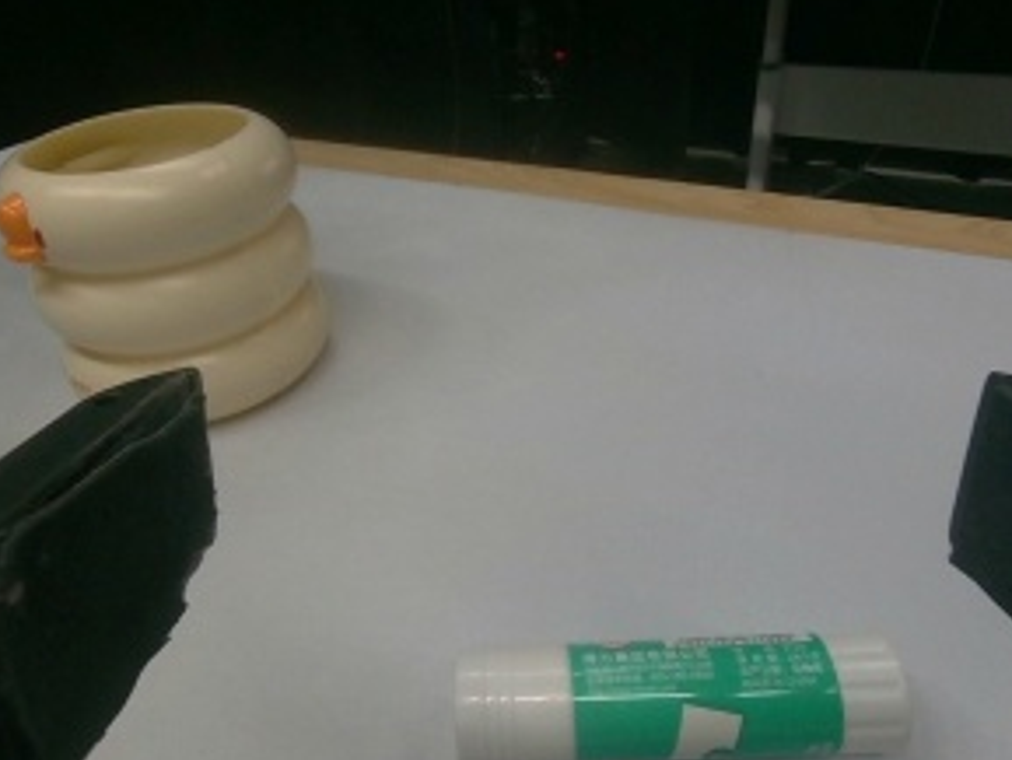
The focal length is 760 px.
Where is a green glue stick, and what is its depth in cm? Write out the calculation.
Position in the image: (702, 698)
Opposite edges: (455, 712), (906, 689)
Size in pixels = √((906 − 455)² + (712 − 689)²) = 452 px
True size ≈ 9.7 cm
Depth = focal length × true size / size in pixels = 760 × 9.7 / 452 = 16.3 cm
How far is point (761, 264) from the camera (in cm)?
36.7
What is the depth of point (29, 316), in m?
0.372
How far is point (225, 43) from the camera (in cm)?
124.5
